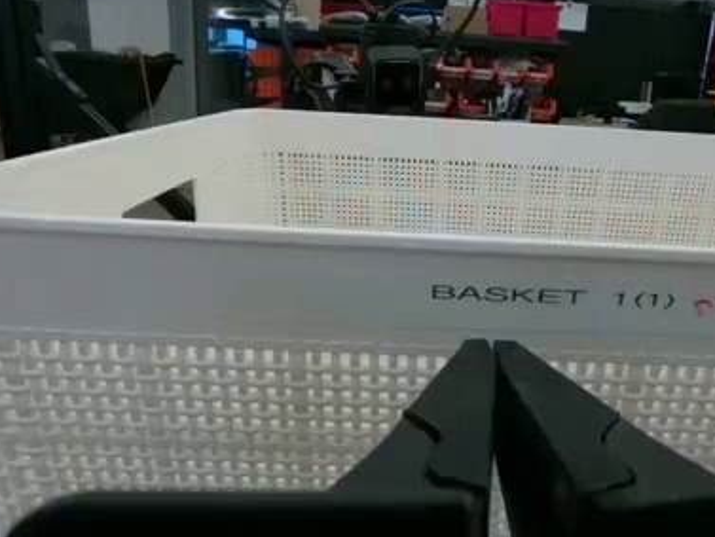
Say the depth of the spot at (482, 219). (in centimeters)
39.4cm
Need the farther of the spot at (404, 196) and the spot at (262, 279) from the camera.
the spot at (404, 196)
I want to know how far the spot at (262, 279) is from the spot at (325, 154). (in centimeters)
28.1cm
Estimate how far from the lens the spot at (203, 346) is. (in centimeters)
12.7cm
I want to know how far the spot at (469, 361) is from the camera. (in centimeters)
9.2cm
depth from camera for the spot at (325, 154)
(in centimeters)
38.9cm
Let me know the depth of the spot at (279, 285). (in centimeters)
11.8cm
